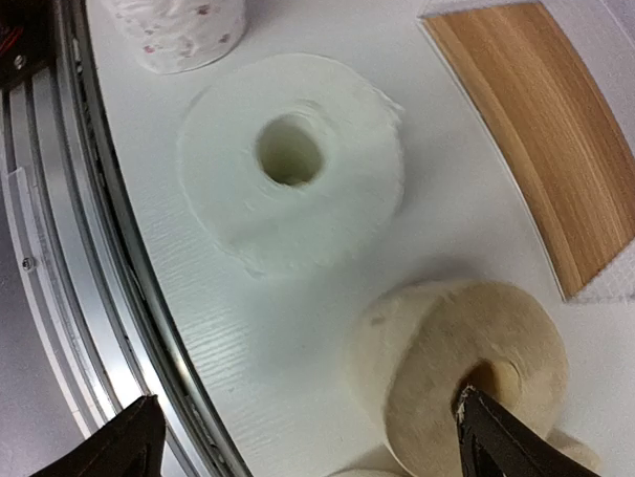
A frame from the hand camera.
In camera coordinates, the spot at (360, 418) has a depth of 25 centimetres.
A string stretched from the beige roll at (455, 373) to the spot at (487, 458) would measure 8 centimetres.
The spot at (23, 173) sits 24 centimetres from the camera.
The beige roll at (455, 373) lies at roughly 15 centimetres from the camera.
